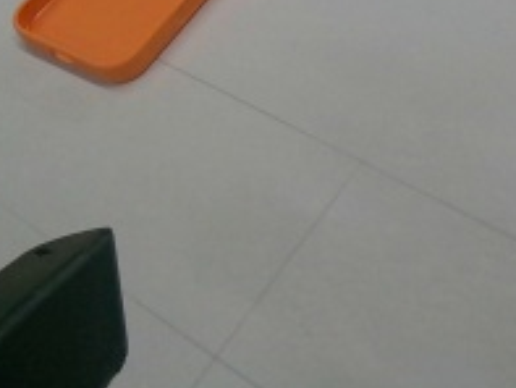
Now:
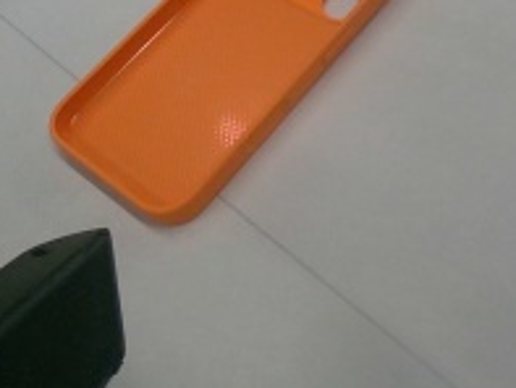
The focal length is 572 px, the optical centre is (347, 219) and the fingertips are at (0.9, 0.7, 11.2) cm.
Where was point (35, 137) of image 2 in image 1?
[0, 39]
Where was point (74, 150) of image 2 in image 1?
[36, 35]
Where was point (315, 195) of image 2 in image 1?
[235, 48]
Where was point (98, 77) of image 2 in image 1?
out of view
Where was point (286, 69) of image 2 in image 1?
out of view
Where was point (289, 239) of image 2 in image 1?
[216, 80]
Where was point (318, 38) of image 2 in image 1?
out of view
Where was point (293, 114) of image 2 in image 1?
out of view
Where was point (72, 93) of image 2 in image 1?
out of view
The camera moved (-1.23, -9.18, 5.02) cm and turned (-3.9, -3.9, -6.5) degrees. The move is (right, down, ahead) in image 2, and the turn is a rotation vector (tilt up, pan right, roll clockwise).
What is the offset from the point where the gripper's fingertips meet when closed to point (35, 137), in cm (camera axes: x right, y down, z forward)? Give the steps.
Match in image 1: (0, 39)
Lens distortion: small
With the camera's turn undone = (0, 39) rotated by (3.9, 3.9, 6.5) degrees = (67, -33)
Parallax in y = -33 - 137 = -170 px
Pixels from centre = -33 - 219 = -252 px
Depth = (focal length * move down - pixels from centre * move ahead) / parallax = (572 * (-9.18) - (-252) * 5.02) / (-170) = (-5250.96 - (-1265.04)) / (-170) = -3985.92 / (-170) = 23.4 cm
Right of the camera = (x - centre x) * depth / focal length = (35 - 347) * 23.4 / 572 = -12.8 cm
Down from the camera = (y - centre y) * depth / focal length = (137 - 219) * 23.4 / 572 = -3.4 cm
From the fingertips = (right, down, depth) - fingertips = (-12.8, -3.4, 23.4) - (0.9, 0.7, 11.2) = (-13.7, -4.1, 12.2) cm
Between the fingers? no
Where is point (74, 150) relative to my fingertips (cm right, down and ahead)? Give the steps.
Match in image 1: (36, 35)
Lens distortion: small
With the camera's turn undone = (36, 35) rotated by (3.9, 3.9, 6.5) degrees = (102, -34)
Parallax in y = -34 - 150 = -184 px
Pixels from centre = -34 - 219 = -253 px
Depth = (focal length * move down - pixels from centre * move ahead) / parallax = (572 * (-9.18) - (-253) * 5.02) / (-184) = (-5250.96 - (-1270.06)) / (-184) = -3980.9 / (-184) = 21.6 cm
Right of the camera = (x - centre x) * depth / focal length = (74 - 347) * 21.6 / 572 = -10.3 cm
Down from the camera = (y - centre y) * depth / focal length = (150 - 219) * 21.6 / 572 = -2.6 cm
From the fingertips = (right, down, depth) - fingertips = (-10.3, -2.6, 21.6) - (0.9, 0.7, 11.2) = (-11.2, -3.3, 10.4) cm
Between the fingers? no
